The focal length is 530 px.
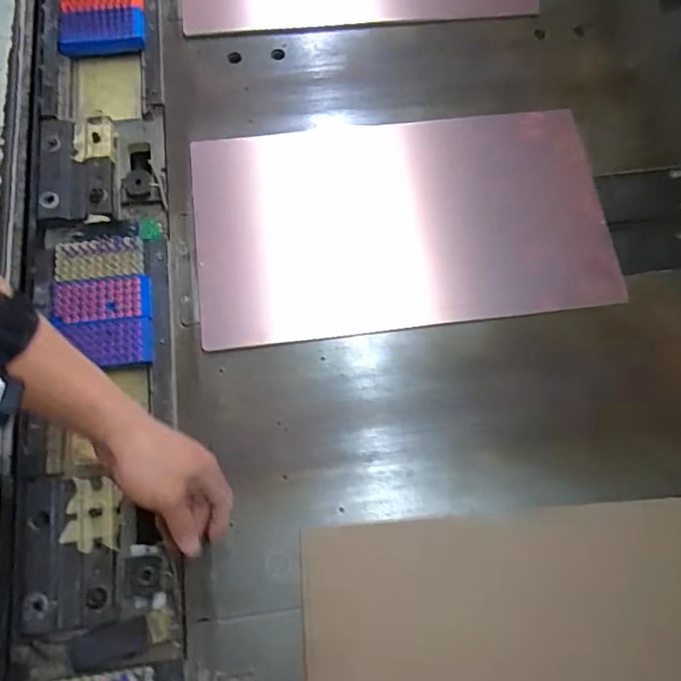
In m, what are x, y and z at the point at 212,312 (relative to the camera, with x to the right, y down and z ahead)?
(-0.152, -0.033, 0.633)

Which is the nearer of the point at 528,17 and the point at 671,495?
the point at 671,495

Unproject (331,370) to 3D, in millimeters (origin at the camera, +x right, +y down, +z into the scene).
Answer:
(-10, 36, 615)

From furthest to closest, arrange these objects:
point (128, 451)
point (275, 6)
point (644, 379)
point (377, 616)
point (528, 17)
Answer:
point (275, 6)
point (528, 17)
point (644, 379)
point (377, 616)
point (128, 451)

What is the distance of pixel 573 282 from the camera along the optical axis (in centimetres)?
64.1

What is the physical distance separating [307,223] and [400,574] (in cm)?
43.3

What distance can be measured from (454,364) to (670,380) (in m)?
0.251

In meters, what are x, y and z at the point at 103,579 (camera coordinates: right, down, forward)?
(-0.248, 0.250, 0.549)

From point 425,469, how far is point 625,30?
68.1 cm

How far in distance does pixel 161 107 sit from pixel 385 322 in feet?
1.422

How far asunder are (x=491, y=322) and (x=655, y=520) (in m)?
0.280

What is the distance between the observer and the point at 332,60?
2.490ft

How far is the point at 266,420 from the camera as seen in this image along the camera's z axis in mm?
594

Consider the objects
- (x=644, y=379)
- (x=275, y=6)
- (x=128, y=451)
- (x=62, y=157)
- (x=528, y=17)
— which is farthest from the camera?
(x=275, y=6)

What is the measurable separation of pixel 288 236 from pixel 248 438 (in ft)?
0.849

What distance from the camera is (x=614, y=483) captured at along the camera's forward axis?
573 millimetres

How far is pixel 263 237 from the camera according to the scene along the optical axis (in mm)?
673

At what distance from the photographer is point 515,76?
76.3cm

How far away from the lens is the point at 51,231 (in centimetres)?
68.2

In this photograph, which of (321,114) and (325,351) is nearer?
(325,351)

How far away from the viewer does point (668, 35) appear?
0.727 meters

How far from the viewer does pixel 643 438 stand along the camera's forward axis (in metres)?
0.583
